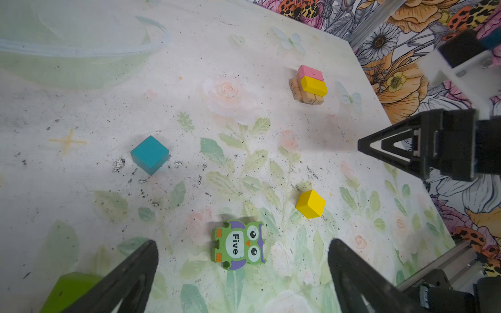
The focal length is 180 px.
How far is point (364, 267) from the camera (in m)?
0.073
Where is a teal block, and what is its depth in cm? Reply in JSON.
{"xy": [150, 153], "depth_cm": 21.3}
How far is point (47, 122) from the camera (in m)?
0.209
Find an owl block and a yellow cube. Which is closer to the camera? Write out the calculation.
Owl block: at (239, 240), depth ≈ 22.7 cm
Yellow cube: at (310, 204), depth ≈ 28.0 cm
Depths: 22.7 < 28.0
Closer to the camera: owl block
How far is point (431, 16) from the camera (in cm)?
54.7
